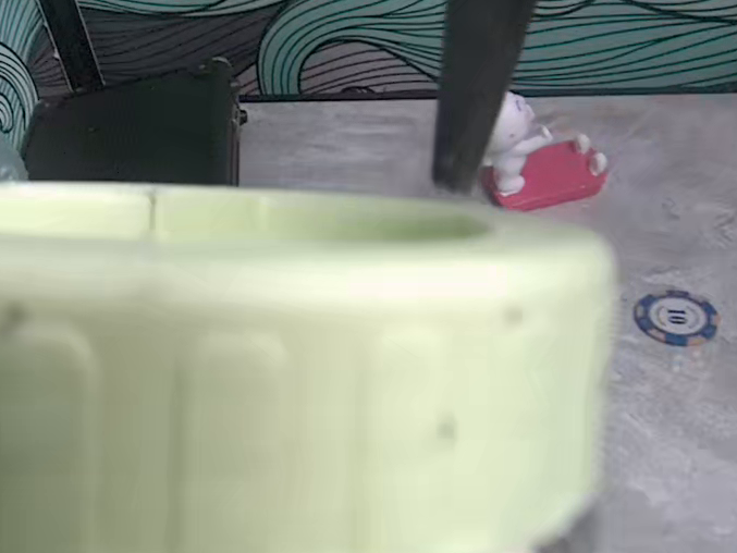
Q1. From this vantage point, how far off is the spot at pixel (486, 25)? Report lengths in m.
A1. ~0.130 m

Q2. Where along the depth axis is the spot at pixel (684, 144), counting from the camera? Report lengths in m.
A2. ~0.637 m

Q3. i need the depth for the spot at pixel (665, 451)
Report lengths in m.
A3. ~0.465 m

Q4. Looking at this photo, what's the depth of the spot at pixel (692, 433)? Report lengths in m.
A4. ~0.474 m

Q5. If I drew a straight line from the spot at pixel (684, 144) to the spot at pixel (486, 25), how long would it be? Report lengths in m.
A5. ~0.546 m

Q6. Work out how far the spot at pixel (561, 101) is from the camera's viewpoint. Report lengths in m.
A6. ~0.684 m

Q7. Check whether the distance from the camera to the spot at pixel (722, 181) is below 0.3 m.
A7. no

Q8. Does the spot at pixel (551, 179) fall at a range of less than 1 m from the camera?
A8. yes

